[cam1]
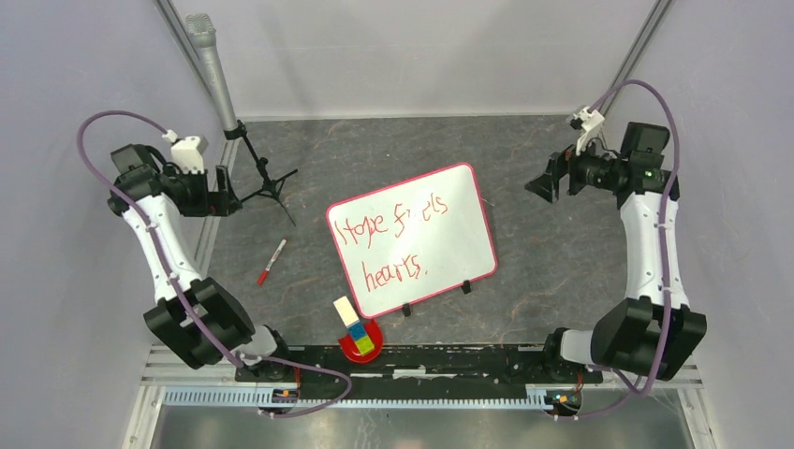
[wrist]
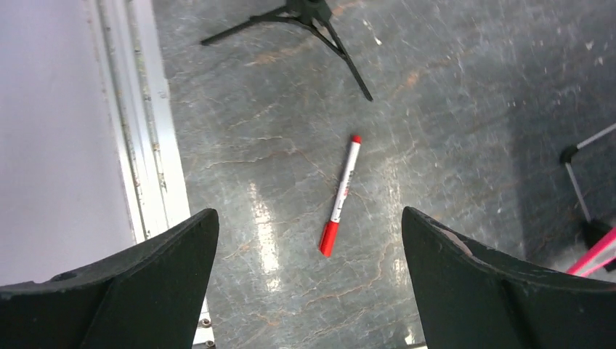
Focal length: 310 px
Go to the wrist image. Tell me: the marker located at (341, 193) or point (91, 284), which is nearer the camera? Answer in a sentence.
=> In the depth comparison of the marker located at (341, 193) and point (91, 284), the closer one is point (91, 284).
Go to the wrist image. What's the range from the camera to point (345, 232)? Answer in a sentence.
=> The depth at point (345, 232) is 372 millimeters.
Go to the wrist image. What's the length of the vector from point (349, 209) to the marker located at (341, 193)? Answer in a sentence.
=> The 3D distance between point (349, 209) and the marker located at (341, 193) comes to 26 millimeters.
